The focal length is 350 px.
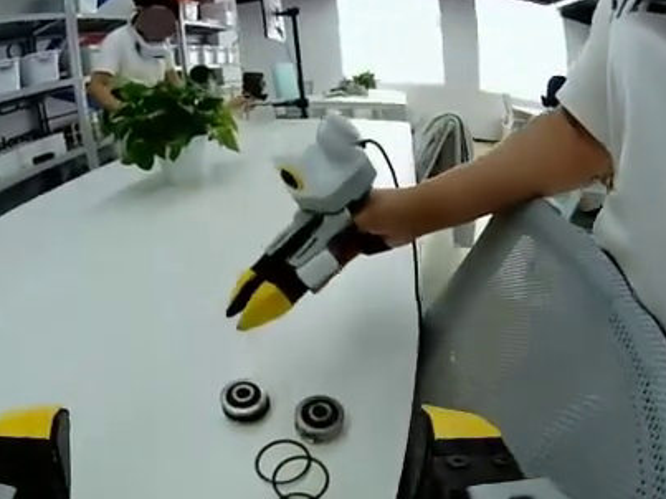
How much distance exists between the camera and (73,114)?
2.25m

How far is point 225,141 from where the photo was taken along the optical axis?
802mm

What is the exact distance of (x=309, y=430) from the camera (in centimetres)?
25.7

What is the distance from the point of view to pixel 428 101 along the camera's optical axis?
539.6 cm

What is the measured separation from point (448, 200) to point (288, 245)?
0.17 metres

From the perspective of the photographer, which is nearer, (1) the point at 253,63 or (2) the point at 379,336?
(2) the point at 379,336

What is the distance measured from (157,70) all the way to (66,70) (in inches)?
53.96

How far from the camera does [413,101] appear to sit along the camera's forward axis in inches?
214.65

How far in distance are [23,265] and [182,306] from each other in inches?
16.12

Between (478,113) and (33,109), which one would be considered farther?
(478,113)

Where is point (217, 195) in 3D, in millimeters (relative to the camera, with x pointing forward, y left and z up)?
(790, 272, 130)

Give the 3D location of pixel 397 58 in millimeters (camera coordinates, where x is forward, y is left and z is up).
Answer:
(5159, -1219, 3130)

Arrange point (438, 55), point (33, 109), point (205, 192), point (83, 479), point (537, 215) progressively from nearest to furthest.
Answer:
point (83, 479) < point (537, 215) < point (205, 192) < point (33, 109) < point (438, 55)

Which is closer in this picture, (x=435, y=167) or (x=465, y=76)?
(x=435, y=167)

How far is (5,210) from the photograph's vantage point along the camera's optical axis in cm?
175.9

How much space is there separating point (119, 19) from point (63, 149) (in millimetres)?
1280

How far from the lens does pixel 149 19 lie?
45.56 inches

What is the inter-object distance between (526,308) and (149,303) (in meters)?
0.44

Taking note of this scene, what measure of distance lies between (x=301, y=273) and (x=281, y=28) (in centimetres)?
227.7

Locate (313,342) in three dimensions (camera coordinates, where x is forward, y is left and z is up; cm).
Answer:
(37.3, 2.0, -10.2)

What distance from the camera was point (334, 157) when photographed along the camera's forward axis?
286 mm

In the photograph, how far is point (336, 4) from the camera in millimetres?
4909

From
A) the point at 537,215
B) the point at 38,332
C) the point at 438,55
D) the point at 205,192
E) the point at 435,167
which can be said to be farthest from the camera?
the point at 438,55
